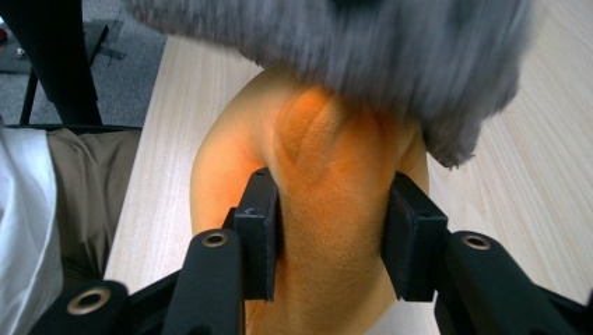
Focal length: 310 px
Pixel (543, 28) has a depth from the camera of 15.1 in.
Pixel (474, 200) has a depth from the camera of 9.3 in.
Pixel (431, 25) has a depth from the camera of 2.8 in.
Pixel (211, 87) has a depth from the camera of 10.4 in.
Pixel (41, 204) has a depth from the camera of 10.2 in.
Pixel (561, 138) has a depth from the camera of 11.2 in.
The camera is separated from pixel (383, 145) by 3.3 in.
